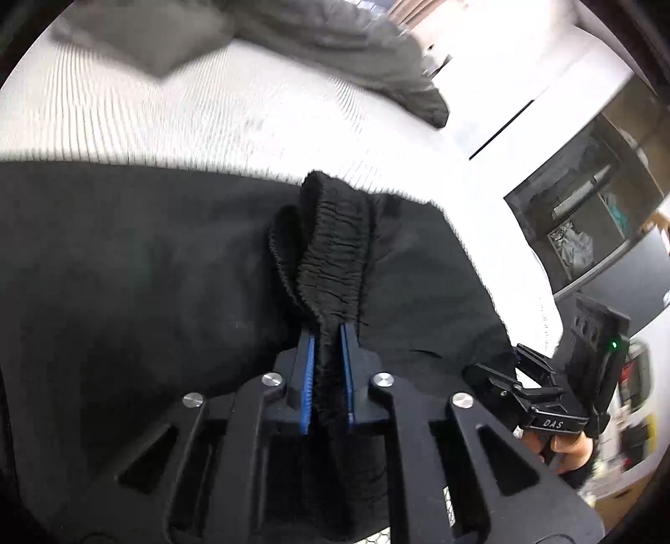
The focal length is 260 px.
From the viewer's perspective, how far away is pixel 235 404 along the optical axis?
0.065 m

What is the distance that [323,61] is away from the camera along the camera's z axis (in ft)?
2.008

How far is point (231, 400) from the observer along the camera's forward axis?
68 mm

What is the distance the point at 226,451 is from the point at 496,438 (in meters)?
0.072

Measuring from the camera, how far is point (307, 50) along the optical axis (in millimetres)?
568

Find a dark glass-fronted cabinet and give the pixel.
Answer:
(586, 209)

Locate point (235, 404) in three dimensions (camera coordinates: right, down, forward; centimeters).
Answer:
(-2.7, 4.0, 6.5)

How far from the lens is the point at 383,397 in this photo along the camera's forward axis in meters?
0.071

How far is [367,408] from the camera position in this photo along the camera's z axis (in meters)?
0.069

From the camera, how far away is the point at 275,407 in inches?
2.82

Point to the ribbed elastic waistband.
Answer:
(335, 247)

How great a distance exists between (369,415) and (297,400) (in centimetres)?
2.3

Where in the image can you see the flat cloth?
(126,272)

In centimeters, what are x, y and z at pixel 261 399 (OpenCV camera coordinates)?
(-2.0, 4.0, 6.9)

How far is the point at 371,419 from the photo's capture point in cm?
6.5
